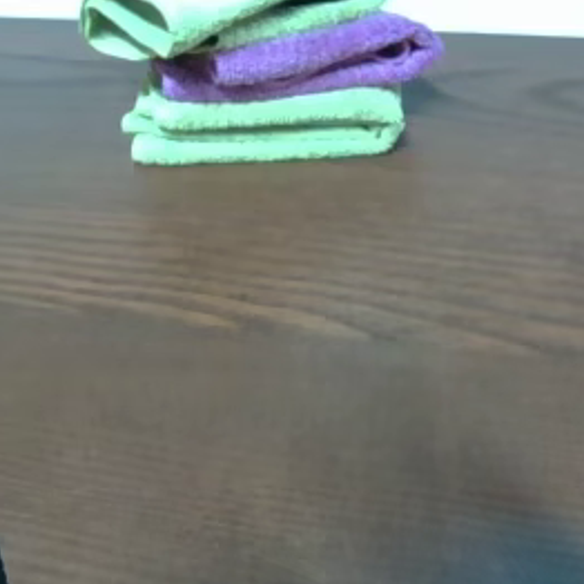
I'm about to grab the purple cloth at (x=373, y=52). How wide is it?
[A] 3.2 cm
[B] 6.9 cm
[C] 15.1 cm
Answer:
A
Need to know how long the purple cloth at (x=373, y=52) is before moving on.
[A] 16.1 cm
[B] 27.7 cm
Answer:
A
